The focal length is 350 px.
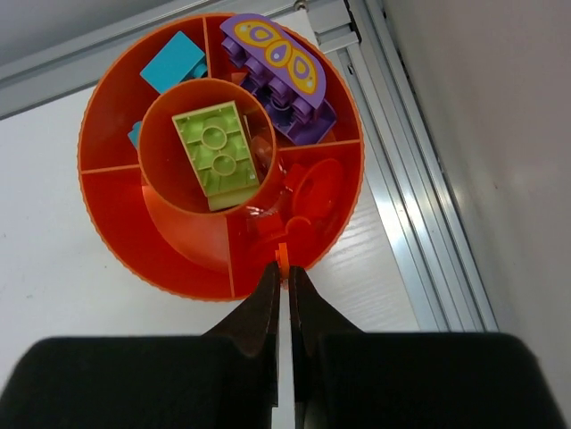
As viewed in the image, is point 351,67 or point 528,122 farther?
point 351,67

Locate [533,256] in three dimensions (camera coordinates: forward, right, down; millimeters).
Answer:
(217, 151, 24)

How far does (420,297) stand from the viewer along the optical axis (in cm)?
27.5

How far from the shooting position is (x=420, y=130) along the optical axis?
283 mm

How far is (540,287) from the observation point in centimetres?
22.1

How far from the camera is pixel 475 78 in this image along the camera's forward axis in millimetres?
211

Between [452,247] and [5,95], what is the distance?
388mm

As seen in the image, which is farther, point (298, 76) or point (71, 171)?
point (71, 171)

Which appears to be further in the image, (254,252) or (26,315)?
(26,315)

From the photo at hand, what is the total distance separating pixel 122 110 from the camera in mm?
200

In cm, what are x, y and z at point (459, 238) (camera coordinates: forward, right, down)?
(27.9, 13.4, 1.5)

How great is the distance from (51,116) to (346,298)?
274 millimetres

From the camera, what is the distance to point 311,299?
99 mm

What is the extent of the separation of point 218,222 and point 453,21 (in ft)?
0.651

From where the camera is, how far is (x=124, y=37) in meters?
0.291

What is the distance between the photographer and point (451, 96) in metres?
0.244

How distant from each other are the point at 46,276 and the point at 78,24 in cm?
20.7
